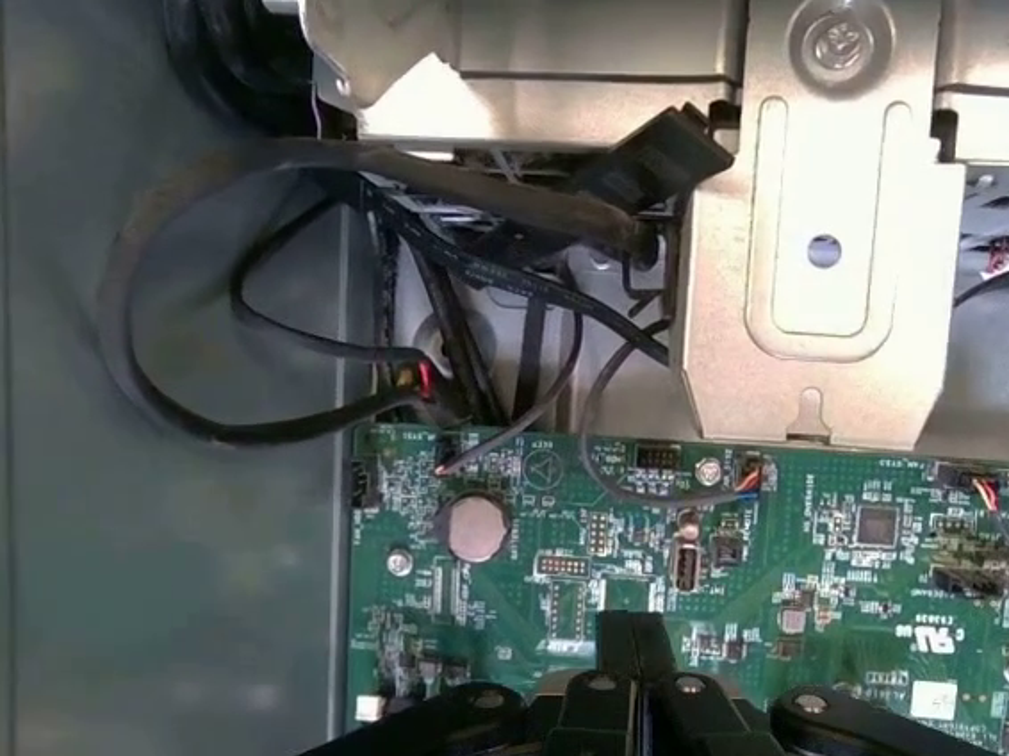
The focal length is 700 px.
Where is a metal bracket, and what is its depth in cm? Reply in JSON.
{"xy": [817, 275], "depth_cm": 12.7}
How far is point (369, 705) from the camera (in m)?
0.207
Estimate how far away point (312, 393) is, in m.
0.194
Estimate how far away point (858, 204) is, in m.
0.126
